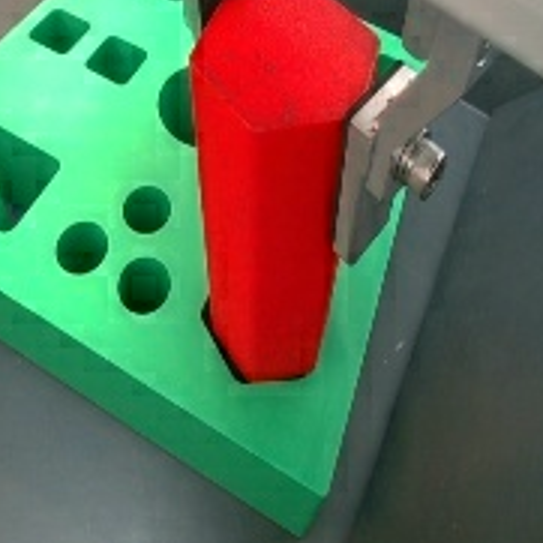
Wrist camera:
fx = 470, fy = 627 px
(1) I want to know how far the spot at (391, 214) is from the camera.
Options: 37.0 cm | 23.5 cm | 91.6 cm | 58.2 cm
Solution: 23.5 cm
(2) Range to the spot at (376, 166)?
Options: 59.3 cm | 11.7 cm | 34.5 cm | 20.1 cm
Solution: 11.7 cm
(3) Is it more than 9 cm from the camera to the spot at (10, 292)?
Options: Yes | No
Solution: Yes
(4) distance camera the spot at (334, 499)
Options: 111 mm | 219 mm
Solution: 219 mm
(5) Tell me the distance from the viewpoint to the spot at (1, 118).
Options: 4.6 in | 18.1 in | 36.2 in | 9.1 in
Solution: 9.1 in
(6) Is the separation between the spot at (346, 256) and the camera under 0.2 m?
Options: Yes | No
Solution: Yes
